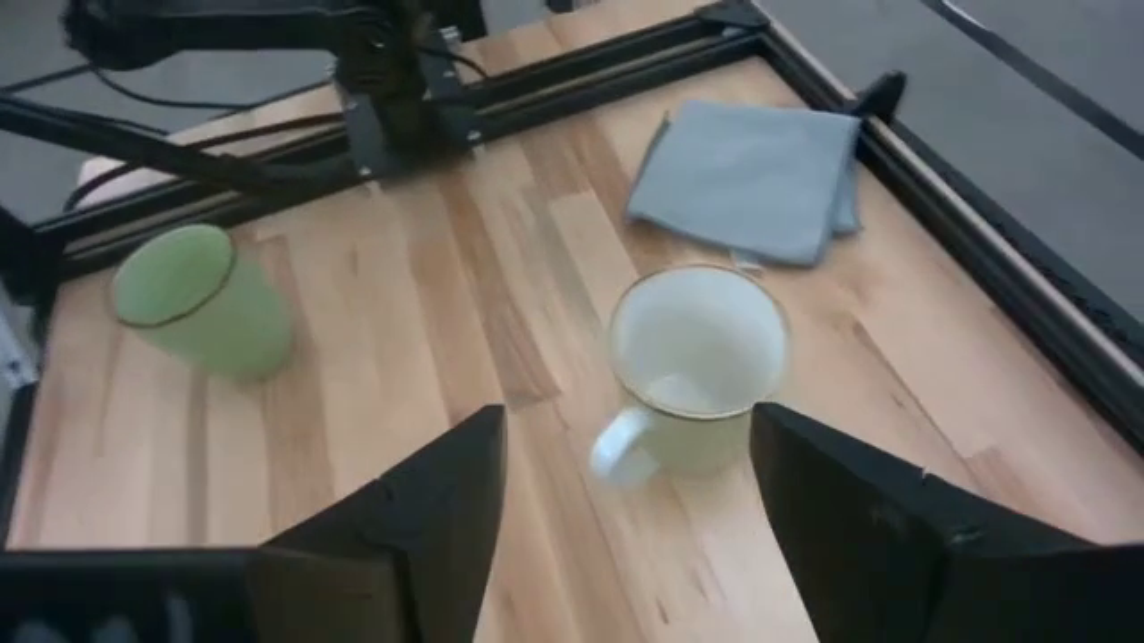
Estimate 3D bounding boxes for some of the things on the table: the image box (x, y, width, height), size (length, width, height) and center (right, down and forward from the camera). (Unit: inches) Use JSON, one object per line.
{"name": "gray cloth", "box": [627, 102, 233, 164], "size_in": [7.0, 6.0, 1.0], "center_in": [6.0, -4.8, 19.5]}

